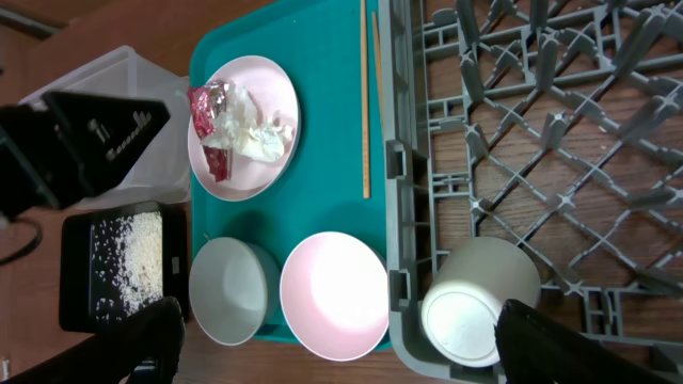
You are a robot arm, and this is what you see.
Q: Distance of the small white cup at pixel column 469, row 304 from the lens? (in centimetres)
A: 20.9 centimetres.
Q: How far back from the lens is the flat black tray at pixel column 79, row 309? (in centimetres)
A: 58.7 centimetres.
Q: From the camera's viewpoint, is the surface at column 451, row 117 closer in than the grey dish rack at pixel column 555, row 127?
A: Nope.
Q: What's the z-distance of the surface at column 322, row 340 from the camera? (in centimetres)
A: 33.9 centimetres.
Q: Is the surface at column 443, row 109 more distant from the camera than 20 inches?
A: Nope.
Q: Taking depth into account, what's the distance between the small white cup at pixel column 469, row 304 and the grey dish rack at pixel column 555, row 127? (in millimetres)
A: 126 millimetres.
